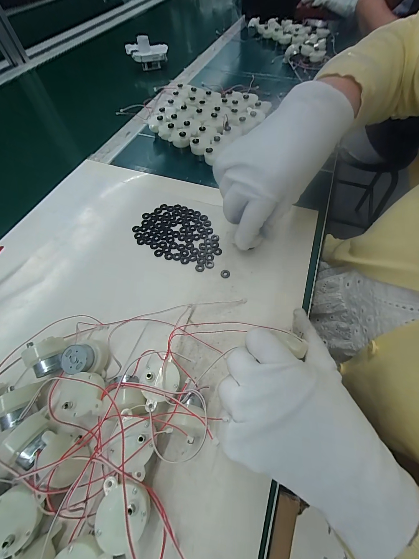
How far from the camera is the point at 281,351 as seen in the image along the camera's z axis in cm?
17.5

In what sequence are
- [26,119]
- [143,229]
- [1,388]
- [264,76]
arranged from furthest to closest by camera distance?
[26,119], [264,76], [143,229], [1,388]

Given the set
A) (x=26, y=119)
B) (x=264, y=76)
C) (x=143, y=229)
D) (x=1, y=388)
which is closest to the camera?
(x=1, y=388)

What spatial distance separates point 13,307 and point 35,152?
2.362 feet

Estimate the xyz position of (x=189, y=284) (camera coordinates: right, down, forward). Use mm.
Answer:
(-23, 5, 255)

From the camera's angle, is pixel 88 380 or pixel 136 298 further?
pixel 136 298

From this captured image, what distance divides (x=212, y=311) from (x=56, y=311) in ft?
0.54

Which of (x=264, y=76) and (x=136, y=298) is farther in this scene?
(x=264, y=76)

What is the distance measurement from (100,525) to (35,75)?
93.7 centimetres

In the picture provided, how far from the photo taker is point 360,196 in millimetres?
1165

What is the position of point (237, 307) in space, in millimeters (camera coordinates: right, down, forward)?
(30, 29, 238)

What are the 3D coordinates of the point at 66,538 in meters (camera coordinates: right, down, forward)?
(-0.100, 0.181, 0.156)

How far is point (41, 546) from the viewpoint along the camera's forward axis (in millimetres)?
143

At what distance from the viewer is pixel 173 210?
1.020 ft

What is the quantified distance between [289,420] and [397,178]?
1106 mm

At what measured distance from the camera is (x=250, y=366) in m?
0.17

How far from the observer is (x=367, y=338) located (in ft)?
0.74

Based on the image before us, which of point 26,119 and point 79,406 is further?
point 26,119

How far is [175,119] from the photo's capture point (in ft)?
1.25

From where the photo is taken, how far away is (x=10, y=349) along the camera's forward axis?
0.719ft

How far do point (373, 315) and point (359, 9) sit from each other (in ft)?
2.96

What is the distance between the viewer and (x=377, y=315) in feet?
0.70

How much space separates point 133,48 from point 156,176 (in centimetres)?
44.2
